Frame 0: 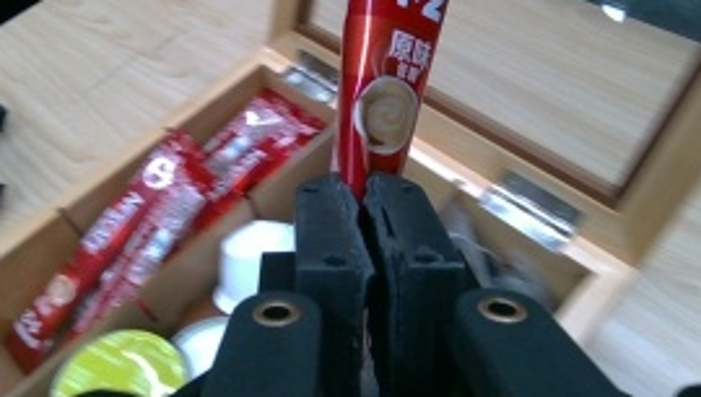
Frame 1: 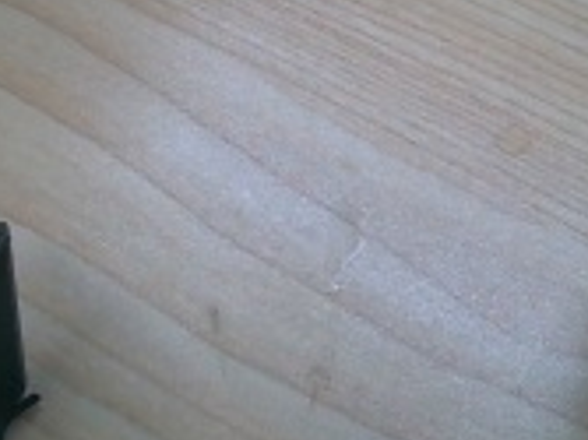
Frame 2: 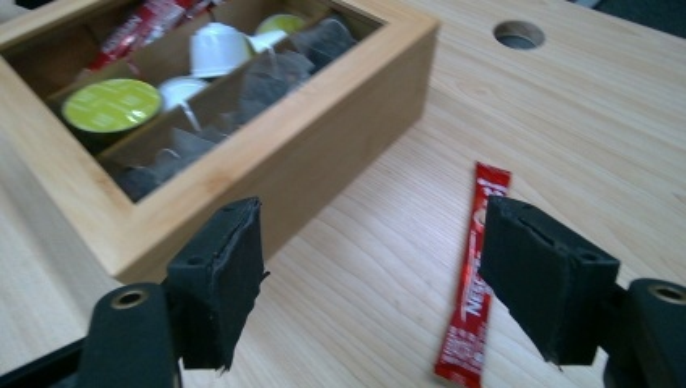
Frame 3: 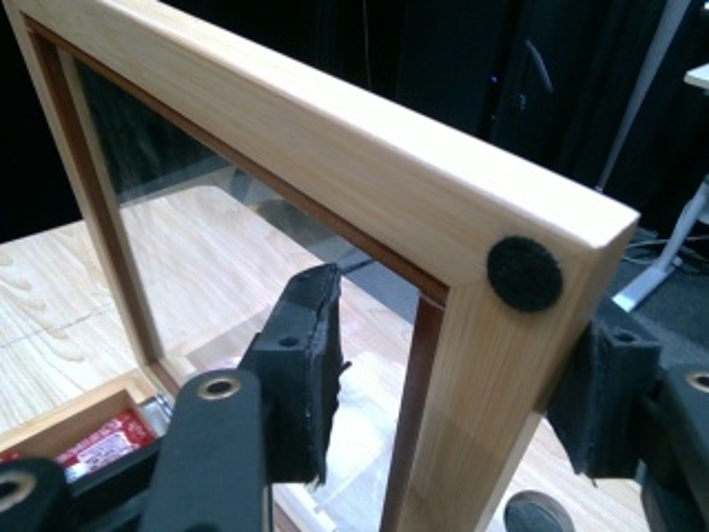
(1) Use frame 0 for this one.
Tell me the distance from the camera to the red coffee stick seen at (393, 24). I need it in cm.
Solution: Around 9.6 centimeters.
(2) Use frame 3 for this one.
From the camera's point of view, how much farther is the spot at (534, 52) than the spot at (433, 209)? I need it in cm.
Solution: Just about 126.4 centimeters.
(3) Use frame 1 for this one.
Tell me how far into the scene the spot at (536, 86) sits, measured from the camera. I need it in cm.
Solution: Depth: 12.3 centimeters.
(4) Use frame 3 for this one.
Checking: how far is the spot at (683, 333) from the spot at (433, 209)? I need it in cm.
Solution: About 175.7 centimeters.
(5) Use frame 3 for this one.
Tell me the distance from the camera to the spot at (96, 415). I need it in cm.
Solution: 29.9 centimeters.
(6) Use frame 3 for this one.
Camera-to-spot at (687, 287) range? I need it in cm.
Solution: Estimated at 165.8 centimeters.
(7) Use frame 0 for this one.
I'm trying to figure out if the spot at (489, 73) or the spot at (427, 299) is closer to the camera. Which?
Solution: That's the spot at (427, 299).
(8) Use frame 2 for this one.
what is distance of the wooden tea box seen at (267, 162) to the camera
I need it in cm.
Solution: I'd estimate 17.4 centimeters.
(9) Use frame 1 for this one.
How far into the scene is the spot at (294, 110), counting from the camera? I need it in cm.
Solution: That's 12.0 centimeters.
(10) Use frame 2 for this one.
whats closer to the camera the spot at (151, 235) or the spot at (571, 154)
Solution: the spot at (151, 235)
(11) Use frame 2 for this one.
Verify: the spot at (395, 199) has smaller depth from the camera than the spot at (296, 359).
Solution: no
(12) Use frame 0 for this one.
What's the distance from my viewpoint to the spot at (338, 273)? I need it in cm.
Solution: I'd say 7.6 centimeters.
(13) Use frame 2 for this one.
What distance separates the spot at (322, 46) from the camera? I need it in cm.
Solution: Somewhere near 23.6 centimeters.
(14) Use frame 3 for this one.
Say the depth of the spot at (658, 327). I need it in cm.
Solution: About 147.7 centimeters.
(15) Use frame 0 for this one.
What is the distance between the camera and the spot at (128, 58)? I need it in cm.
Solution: Depth: 45.3 centimeters.
